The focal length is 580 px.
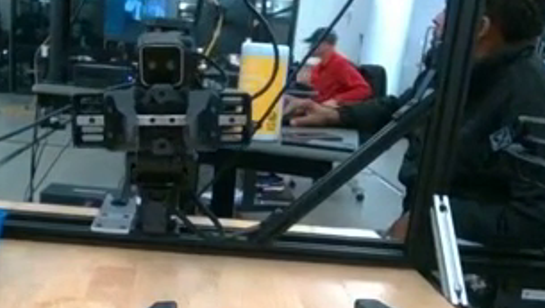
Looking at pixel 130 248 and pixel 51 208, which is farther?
pixel 51 208

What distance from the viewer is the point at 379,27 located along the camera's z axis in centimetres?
458.0

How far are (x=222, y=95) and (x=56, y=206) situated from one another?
0.365 metres

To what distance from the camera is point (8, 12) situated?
4582 millimetres

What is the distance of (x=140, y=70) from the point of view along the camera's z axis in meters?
0.591

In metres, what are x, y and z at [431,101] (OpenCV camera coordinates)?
(0.193, -0.063, 0.753)

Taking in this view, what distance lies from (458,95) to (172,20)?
361 mm

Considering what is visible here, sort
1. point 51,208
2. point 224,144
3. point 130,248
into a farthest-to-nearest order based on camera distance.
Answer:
point 51,208 → point 130,248 → point 224,144

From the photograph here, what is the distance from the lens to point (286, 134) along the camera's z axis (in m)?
1.416

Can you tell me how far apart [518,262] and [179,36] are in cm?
54.5

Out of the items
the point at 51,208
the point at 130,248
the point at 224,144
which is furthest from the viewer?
the point at 51,208

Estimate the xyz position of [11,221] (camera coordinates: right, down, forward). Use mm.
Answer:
(-339, 86, 714)

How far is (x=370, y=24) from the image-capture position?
15.111 feet

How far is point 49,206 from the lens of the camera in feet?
2.638

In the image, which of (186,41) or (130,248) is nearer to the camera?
(186,41)

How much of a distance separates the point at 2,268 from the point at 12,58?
4485 mm

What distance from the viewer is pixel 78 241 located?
71.2 centimetres

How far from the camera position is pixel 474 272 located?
0.800 meters

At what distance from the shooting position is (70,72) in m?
1.345

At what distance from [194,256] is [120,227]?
105 mm

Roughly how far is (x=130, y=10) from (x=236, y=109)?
85.8cm

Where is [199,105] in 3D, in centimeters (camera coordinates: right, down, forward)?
(-7.2, -4.7, 56.3)
